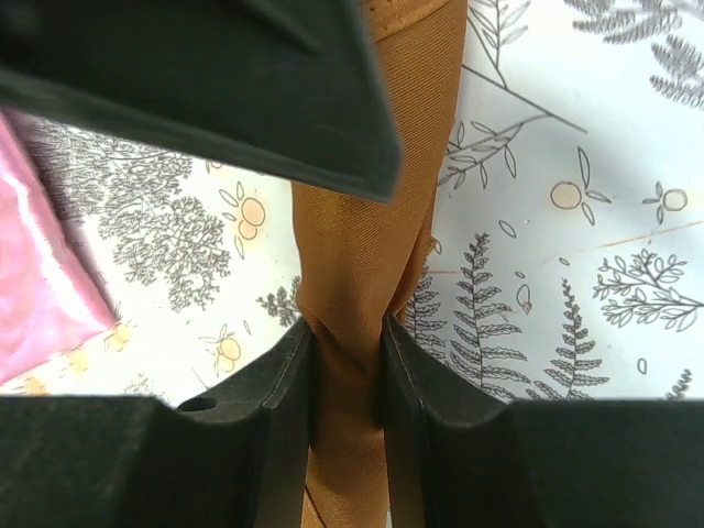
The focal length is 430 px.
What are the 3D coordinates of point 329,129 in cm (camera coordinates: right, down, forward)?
(-0.4, -2.6, 8.2)

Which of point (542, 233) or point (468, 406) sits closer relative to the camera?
point (468, 406)

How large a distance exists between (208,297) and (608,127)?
15.5 cm

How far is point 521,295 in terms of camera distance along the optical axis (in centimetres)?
13.8

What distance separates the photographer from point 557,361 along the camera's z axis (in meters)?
0.139

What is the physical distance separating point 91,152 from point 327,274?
0.139 m

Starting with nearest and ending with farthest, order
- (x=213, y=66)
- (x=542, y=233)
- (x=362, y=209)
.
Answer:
(x=213, y=66)
(x=362, y=209)
(x=542, y=233)

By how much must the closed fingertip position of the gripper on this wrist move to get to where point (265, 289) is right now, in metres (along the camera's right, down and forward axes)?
(-0.033, -0.011, 0.022)

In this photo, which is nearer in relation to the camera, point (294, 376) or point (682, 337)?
point (294, 376)

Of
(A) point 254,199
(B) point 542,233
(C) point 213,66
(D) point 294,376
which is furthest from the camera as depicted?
(A) point 254,199

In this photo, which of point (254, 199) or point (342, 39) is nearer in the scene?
point (342, 39)

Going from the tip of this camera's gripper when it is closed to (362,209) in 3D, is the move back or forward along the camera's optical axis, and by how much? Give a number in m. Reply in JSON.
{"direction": "back", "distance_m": 0.038}

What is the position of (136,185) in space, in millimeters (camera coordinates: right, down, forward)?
(-91, -35, 182)

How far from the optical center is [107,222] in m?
0.192

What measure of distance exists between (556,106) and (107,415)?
133 millimetres

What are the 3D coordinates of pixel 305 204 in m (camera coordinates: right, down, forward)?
(-0.014, -0.019, 0.124)

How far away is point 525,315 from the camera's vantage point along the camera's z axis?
0.457 ft

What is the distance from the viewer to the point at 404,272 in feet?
0.467

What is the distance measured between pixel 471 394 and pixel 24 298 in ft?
0.670

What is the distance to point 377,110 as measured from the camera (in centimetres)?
8.8

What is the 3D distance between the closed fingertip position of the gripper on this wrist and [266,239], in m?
0.047

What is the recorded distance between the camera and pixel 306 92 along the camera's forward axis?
0.076 meters

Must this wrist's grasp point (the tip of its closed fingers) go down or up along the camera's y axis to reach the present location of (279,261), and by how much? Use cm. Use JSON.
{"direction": "up", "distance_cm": 2.2}

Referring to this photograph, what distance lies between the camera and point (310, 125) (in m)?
0.079

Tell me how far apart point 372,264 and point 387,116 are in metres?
0.040

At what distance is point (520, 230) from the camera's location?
13.4cm

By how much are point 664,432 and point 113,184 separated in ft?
0.676
